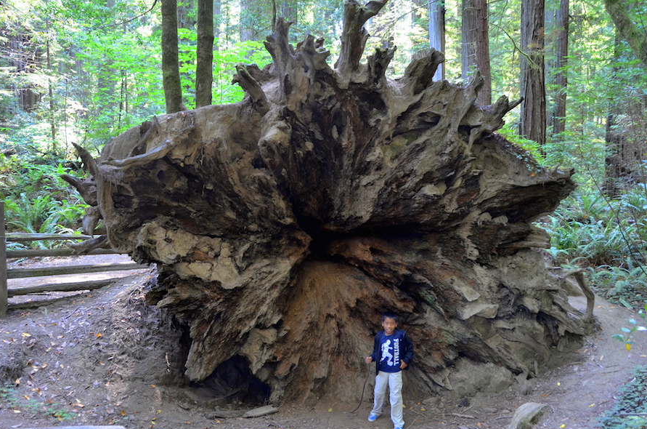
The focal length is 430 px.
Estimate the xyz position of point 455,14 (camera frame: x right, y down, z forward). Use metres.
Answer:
(5.91, -8.95, 19.66)

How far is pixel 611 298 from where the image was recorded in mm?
7024

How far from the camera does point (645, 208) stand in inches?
276

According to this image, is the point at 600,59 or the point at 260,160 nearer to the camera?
the point at 260,160

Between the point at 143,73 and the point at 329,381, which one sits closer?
the point at 329,381

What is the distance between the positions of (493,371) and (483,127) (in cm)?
297

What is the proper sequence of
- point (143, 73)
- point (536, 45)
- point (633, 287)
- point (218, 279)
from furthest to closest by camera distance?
1. point (143, 73)
2. point (536, 45)
3. point (633, 287)
4. point (218, 279)

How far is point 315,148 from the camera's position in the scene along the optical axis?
5.10m

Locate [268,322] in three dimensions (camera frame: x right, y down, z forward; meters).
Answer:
(-0.67, 1.31, 5.20)

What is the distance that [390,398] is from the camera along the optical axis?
4.85 metres

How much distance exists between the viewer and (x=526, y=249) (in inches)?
221

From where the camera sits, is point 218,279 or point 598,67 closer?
point 218,279

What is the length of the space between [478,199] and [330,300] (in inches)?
90.1

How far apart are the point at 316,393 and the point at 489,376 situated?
7.15ft

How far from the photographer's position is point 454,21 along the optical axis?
17243mm

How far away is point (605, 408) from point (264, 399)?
382 cm

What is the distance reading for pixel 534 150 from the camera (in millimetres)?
8915

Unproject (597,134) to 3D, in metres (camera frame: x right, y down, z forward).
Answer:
(8.13, -2.38, 13.03)

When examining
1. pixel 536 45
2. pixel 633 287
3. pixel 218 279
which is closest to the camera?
pixel 218 279

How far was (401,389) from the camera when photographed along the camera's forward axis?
525 centimetres

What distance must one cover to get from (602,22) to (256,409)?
12.3m

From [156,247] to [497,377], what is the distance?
4.33 m

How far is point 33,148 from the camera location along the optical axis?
1438 cm
